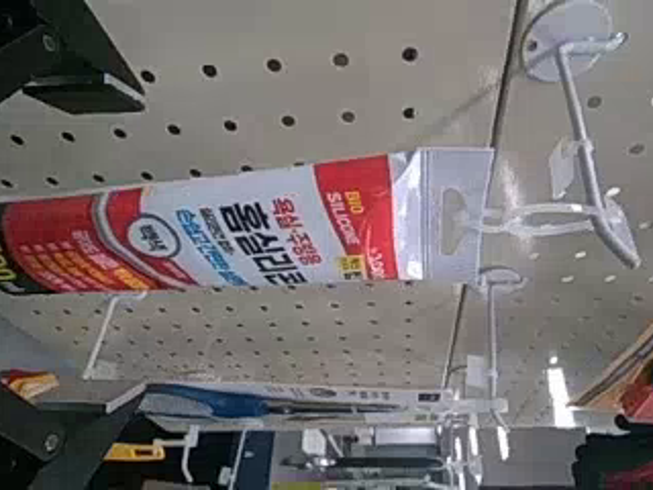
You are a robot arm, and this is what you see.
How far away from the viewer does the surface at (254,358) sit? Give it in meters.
0.440 m
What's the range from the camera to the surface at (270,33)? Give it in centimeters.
18.2 cm
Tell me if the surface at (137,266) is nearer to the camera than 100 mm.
no
